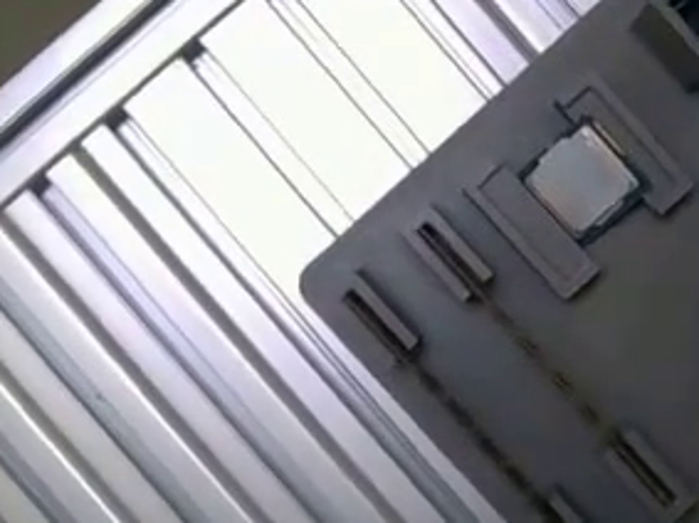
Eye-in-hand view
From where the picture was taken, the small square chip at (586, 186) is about 35.5cm away.
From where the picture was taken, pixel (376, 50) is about 37.9cm away.
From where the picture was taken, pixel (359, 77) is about 38.0cm away.
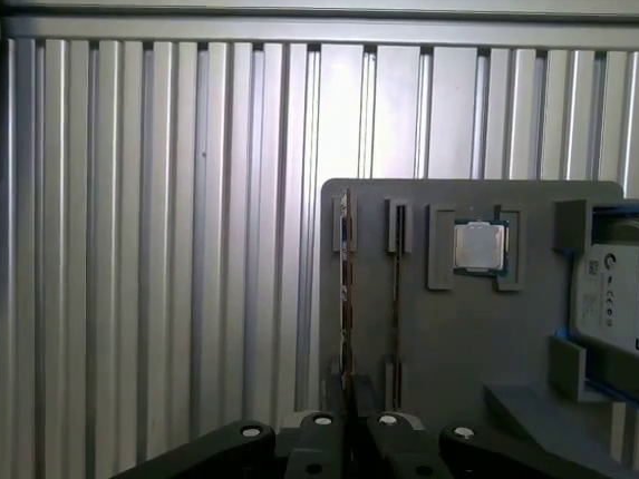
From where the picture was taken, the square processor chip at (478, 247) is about 29.4cm away.
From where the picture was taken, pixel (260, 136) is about 31.2cm away.
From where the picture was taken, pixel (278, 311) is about 31.5cm away.
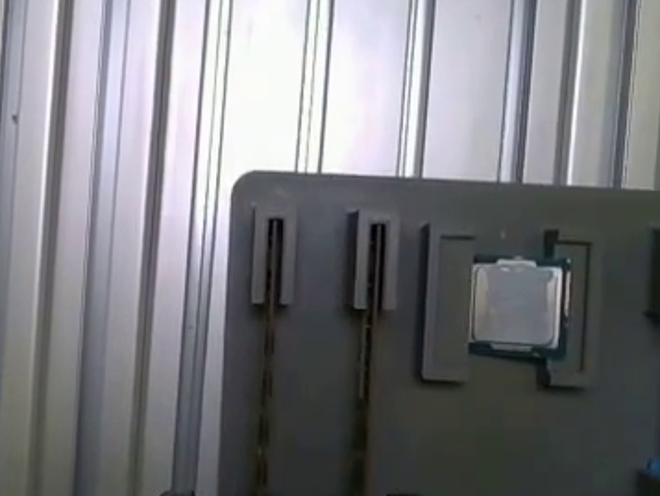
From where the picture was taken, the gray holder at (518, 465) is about 28.3cm away.
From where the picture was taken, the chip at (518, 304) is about 27.6cm away.
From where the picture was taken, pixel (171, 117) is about 27.7cm away.
